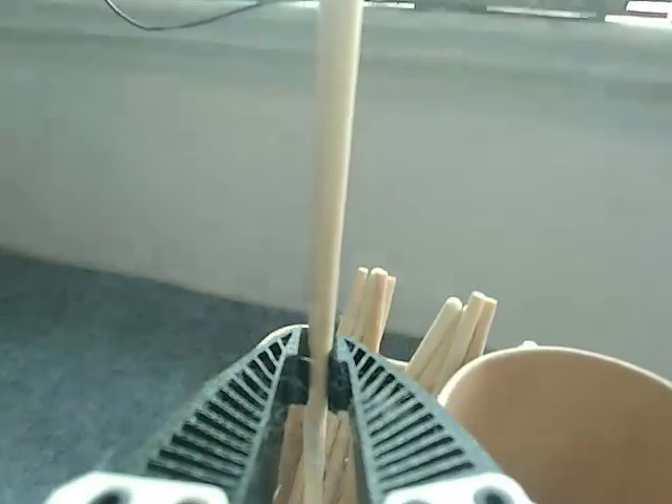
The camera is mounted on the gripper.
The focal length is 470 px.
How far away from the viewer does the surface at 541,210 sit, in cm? 34.8 cm
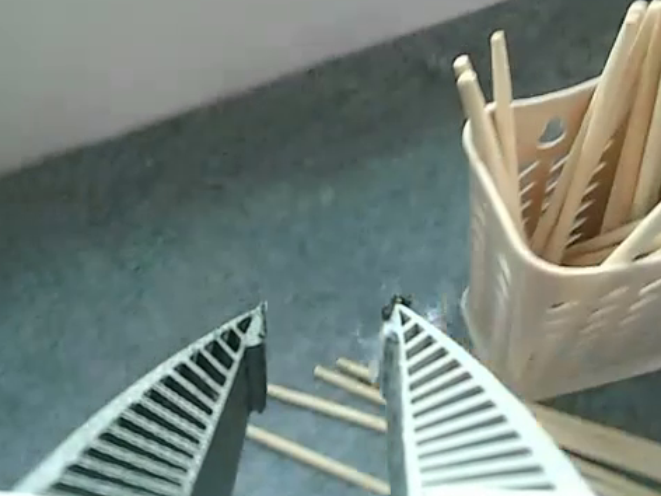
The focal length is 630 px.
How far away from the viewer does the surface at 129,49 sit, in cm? 42.7 cm
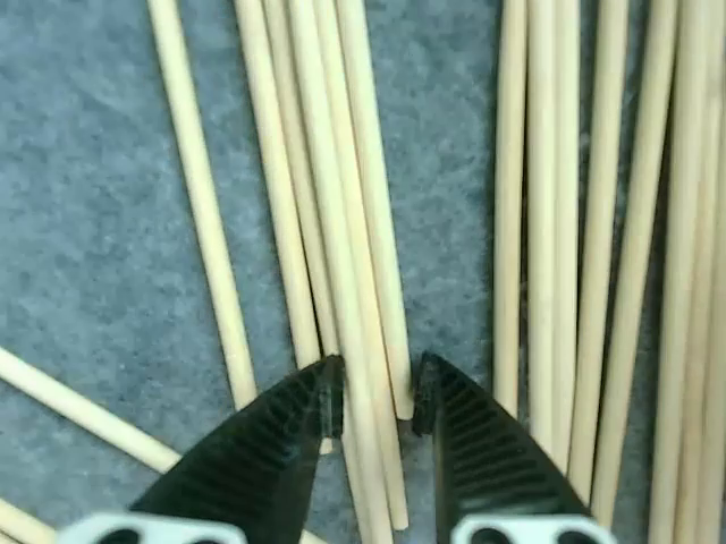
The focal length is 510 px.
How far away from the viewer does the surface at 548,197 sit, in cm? 11.5 cm
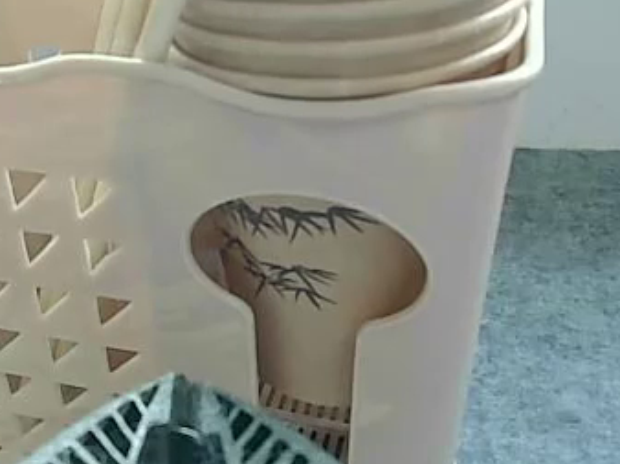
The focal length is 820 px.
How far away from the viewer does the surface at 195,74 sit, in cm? 14.8 cm
